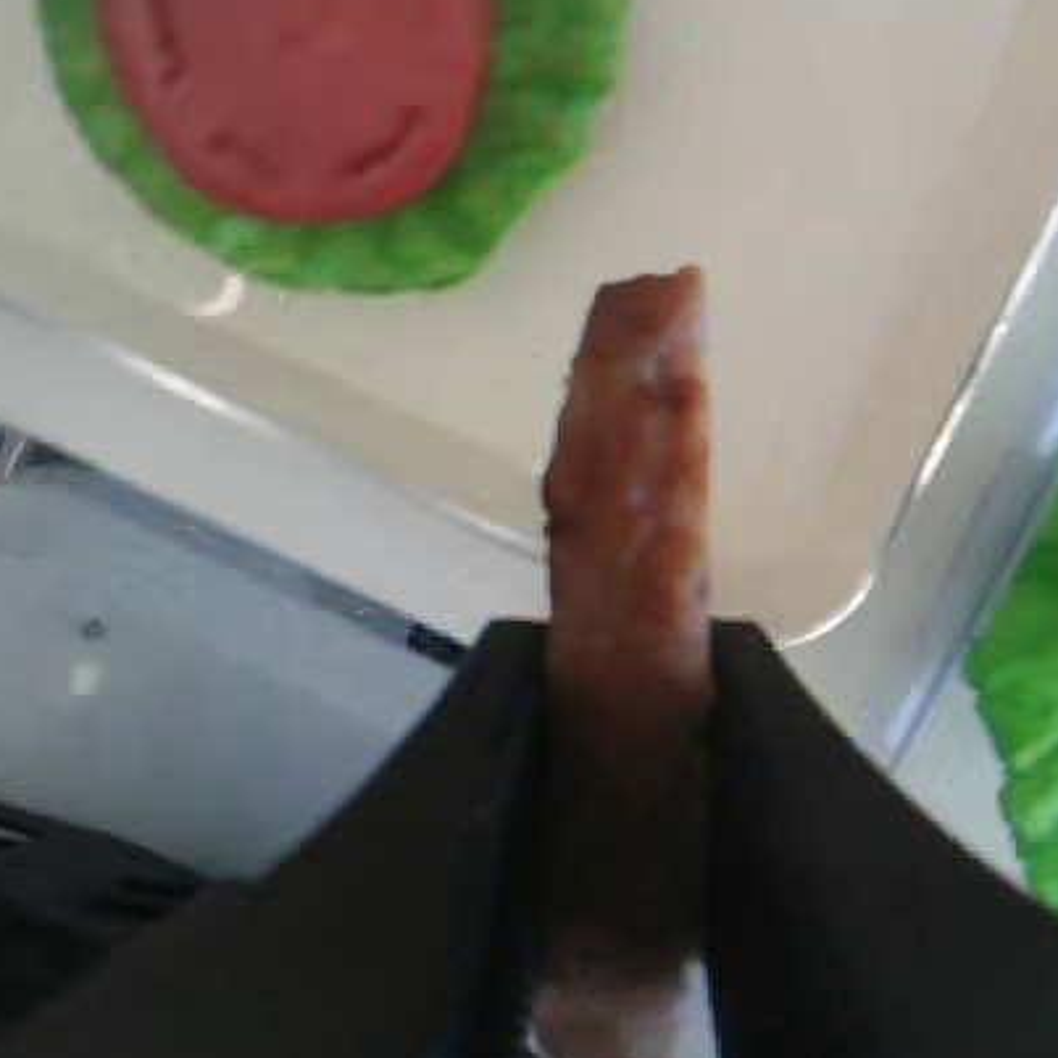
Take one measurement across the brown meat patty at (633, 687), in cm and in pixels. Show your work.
Real span: about 1.3 cm
Opposite edges: (550, 686), (711, 688)
Span in pixels = sqrt((711 - 550)^2 + (688 - 686)^2) = 161 px
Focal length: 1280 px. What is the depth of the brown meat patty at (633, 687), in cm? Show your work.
Depth = focal length * real span / span in pixels = 1280 * 1.3 / 161 = 10.3 cm
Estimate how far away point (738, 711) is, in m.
0.098
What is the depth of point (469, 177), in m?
0.264
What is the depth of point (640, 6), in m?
0.274
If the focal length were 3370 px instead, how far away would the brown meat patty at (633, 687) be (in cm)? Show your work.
Depth = focal length * real span / span in pixels = 3370 * 1.3 / 161 = 27.2 cm
